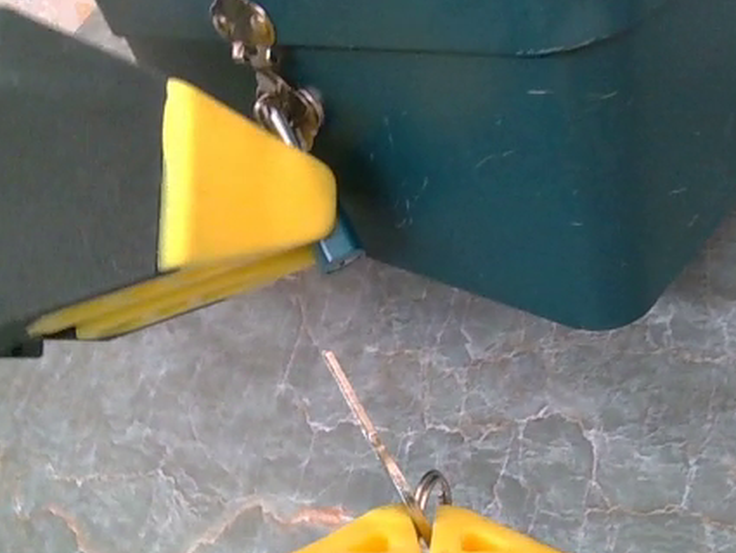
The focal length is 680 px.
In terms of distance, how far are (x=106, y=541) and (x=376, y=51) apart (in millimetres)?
223

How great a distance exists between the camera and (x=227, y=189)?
0.132 metres

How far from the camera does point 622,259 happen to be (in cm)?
12.4

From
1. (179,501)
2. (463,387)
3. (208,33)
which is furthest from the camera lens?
(179,501)

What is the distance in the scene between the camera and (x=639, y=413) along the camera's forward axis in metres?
0.170

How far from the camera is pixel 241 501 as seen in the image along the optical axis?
235mm

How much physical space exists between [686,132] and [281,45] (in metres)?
0.085

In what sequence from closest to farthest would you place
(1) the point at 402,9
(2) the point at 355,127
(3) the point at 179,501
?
(1) the point at 402,9 < (2) the point at 355,127 < (3) the point at 179,501

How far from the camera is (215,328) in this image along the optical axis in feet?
0.957

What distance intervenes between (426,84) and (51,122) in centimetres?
6.8

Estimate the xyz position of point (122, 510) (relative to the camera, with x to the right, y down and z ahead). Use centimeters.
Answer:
(-9.5, 9.1, 26.8)

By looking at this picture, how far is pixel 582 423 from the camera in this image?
17.8 centimetres

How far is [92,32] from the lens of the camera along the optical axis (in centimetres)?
60.4

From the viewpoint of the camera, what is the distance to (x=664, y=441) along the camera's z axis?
0.163 meters

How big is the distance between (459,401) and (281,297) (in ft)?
0.329

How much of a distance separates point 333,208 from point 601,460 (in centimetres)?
9.5

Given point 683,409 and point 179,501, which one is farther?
point 179,501

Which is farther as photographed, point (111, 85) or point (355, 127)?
point (355, 127)

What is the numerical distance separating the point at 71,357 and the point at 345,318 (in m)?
0.170

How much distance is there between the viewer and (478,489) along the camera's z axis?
0.610 feet

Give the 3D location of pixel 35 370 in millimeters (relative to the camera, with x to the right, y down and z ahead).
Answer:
(-170, 48, 361)

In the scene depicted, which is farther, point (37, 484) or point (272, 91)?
point (37, 484)

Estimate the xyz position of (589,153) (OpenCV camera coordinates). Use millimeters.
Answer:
(37, -20, 110)
